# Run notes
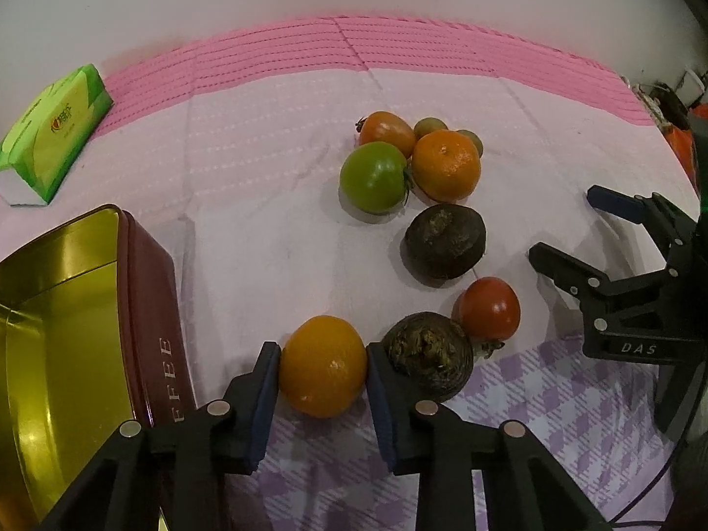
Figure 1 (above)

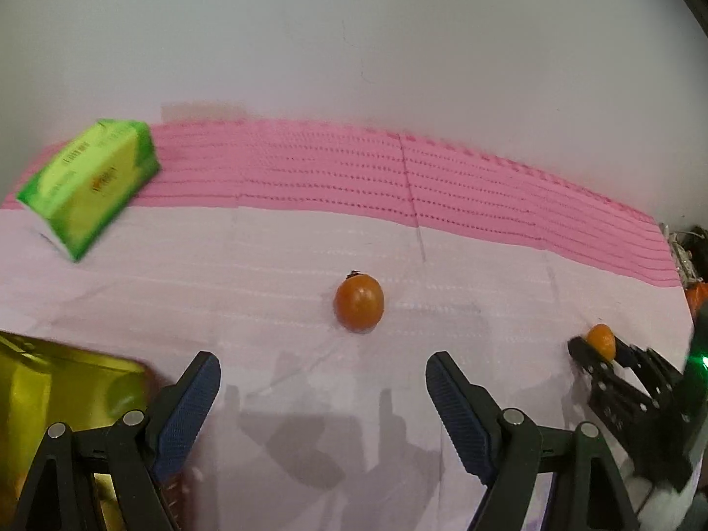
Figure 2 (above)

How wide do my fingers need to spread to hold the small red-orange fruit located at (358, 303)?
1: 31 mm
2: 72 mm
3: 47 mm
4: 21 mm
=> 1
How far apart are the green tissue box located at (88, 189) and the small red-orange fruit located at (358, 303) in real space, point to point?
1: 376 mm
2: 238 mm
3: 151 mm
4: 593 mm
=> 2
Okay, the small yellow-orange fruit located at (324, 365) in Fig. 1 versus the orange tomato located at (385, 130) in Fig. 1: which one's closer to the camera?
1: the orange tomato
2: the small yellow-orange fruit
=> 2
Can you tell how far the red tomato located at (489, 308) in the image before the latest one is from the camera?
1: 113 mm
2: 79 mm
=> 1
